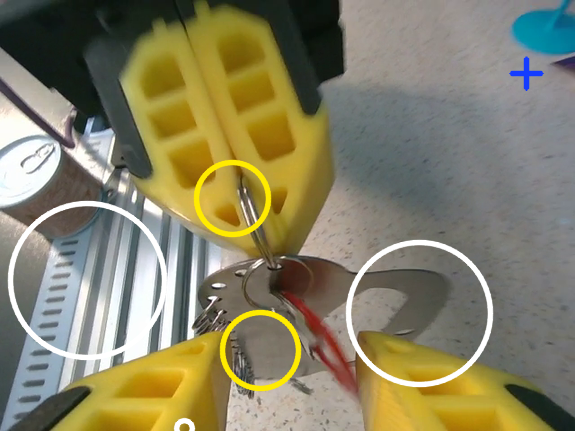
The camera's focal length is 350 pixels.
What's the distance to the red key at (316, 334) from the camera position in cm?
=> The depth is 9.5 cm.
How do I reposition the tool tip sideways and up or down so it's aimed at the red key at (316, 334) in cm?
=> Just 0.6 cm to the right and 0.2 cm up.
